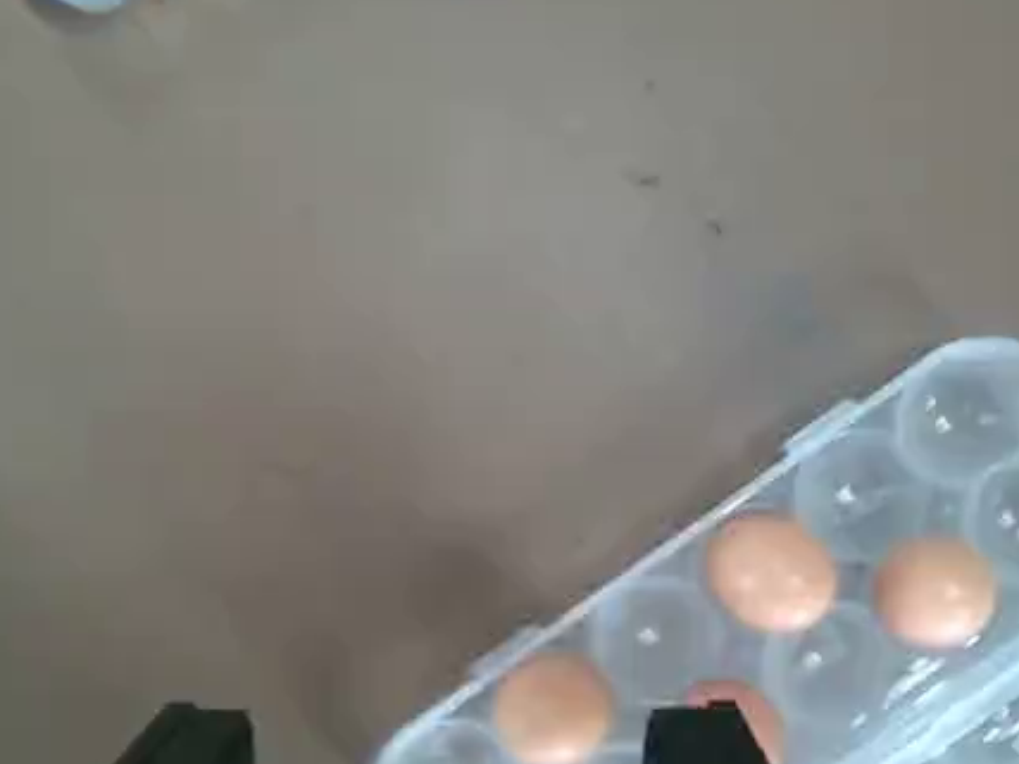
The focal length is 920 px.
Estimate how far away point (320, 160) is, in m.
0.36
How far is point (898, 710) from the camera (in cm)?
35.7
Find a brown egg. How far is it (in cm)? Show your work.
Position in the image: (770, 567)
Edges: (708, 573), (834, 573)
Size in pixels = 834 - 708 = 126 px
Actual size: about 4.4 cm
Distance = focal length * actual size / size in pixels = 920 * 4.4 / 126 = 32.1 cm
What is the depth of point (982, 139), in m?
0.36
